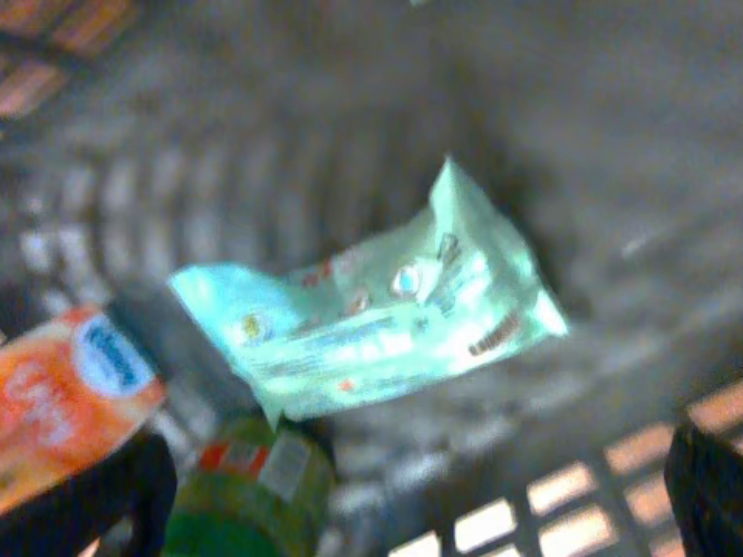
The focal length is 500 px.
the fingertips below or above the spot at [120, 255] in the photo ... below
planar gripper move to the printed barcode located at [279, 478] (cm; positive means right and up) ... -5.4, -7.8
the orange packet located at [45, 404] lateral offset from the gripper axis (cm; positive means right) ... -13.4
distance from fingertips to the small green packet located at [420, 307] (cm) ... 8.3
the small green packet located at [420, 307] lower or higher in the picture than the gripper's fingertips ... higher
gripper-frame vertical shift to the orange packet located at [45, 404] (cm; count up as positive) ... -4.6
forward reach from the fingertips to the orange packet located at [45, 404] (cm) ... 6.8
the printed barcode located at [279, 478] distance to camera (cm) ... 18.8
